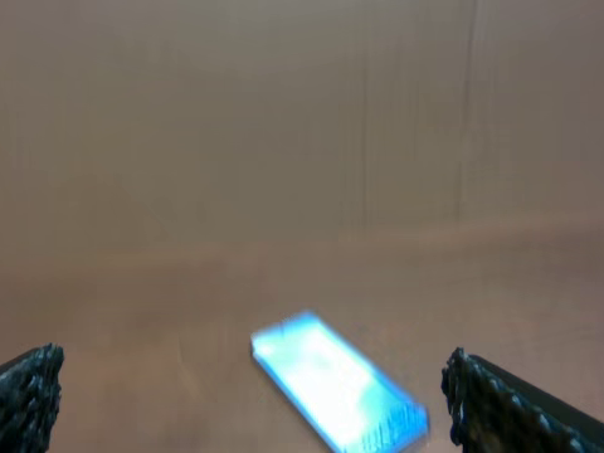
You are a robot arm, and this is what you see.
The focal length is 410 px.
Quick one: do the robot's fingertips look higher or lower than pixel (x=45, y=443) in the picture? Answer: higher
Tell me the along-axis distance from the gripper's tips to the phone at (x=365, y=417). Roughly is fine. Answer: 143 mm
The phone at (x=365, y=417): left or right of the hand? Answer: right
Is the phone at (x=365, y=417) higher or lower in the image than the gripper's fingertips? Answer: lower
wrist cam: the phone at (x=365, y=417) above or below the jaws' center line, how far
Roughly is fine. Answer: down: 193 mm
